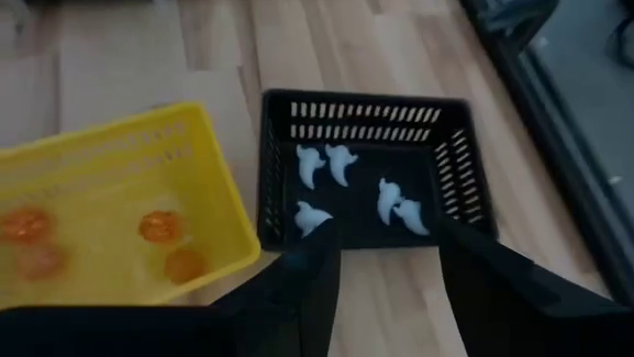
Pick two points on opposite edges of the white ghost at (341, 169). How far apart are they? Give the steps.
Real span ≈ 3.2 cm
Edge pixels: (341, 145), (341, 185)
Span in the image = 185 - 145 = 40 px
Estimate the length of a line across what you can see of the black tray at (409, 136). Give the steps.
Real span ≈ 15.4 cm
Edge pixels: (259, 170), (482, 170)
Span in the image = 482 - 259 = 223 px
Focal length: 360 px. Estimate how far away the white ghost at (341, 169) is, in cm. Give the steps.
Distance from the camera = focal length × real span / span in the image = 360 × 3.2 / 40 = 28.8 cm
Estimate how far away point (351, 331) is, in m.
0.245
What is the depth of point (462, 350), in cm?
25.3
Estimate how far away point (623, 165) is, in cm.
135.4
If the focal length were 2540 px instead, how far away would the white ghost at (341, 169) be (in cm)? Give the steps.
Distance from the camera = focal length × real span / span in the image = 2540 × 3.2 / 40 = 203.2 cm
